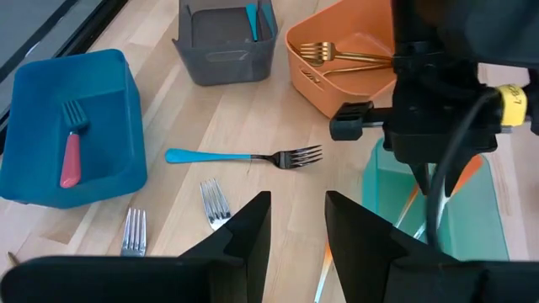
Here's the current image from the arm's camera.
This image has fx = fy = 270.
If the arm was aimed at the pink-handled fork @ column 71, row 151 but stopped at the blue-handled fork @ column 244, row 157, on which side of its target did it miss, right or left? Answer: right
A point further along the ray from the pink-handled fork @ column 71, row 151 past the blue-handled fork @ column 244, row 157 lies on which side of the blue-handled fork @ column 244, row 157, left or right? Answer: right
